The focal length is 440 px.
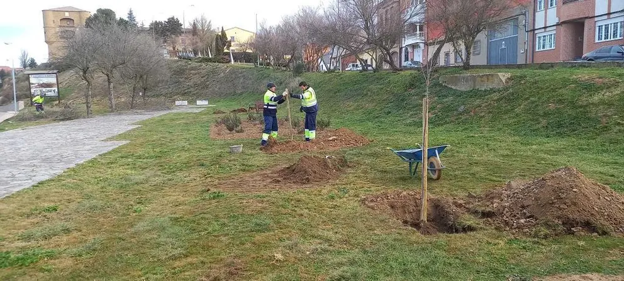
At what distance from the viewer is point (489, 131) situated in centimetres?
1251

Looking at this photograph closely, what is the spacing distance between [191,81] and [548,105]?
46848mm

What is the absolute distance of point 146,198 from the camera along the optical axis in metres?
6.70

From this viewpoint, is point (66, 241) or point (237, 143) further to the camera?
point (237, 143)

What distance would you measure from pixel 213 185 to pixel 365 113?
1311 centimetres

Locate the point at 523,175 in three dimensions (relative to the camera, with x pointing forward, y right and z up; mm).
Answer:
(7203, 3450, -574)

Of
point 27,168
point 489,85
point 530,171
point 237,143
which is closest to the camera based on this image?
point 530,171

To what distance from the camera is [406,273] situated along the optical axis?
376 cm

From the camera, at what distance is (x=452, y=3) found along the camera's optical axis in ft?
62.9

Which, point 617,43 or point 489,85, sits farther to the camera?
point 617,43

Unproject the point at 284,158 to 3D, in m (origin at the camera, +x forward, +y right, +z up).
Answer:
(9.63, -0.60, -0.40)

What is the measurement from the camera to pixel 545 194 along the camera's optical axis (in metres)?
4.93

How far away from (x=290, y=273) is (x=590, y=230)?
309 centimetres

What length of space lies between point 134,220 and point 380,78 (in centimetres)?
1981

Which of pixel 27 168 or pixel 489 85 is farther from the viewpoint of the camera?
pixel 489 85

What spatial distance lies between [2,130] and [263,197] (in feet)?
66.6

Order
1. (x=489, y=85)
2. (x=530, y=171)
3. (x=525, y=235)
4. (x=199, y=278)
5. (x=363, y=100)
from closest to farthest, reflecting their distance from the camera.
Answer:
(x=199, y=278), (x=525, y=235), (x=530, y=171), (x=489, y=85), (x=363, y=100)

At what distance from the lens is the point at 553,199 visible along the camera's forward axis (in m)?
4.80

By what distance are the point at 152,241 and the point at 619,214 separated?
4.98 metres

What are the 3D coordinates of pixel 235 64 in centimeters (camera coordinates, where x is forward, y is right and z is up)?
(5816, -1006, 1001)

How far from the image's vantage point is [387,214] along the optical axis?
540 cm

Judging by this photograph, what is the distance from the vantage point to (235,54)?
72625 mm

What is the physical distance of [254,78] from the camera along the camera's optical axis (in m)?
46.3
